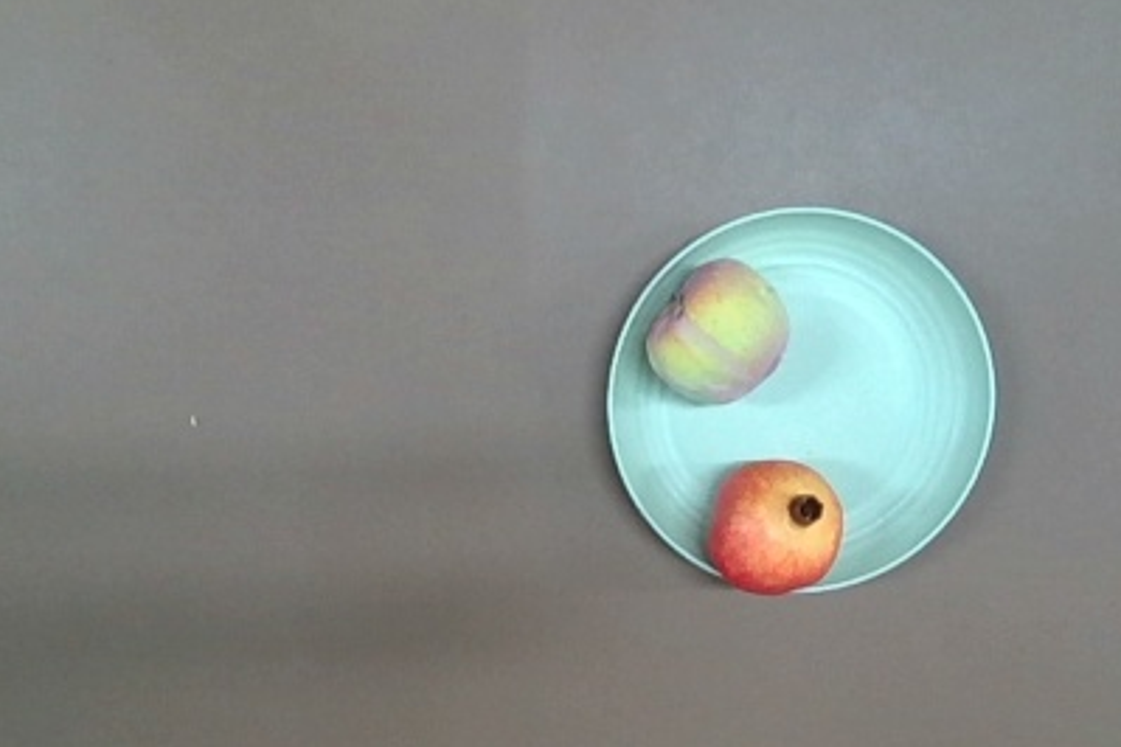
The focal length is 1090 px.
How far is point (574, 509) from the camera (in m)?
0.66
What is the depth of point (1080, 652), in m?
0.67
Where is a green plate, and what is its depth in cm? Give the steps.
Location: (877, 397)
Opposite edges: (614, 361), (989, 432)
Span in the image = √((989 - 614)² + (432 - 361)²) = 382 px
Real span ≈ 22.1 cm
Depth = focal length · real span / span in the image = 1090 · 22.1 / 382 = 63.1 cm
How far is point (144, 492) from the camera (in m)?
0.67
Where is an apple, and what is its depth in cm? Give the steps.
Location: (779, 515)
Opposite edges: (709, 527), (841, 527)
Span in the image = 841 - 709 = 132 px
Real span ≈ 7.3 cm
Depth = focal length · real span / span in the image = 1090 · 7.3 / 132 = 60.3 cm
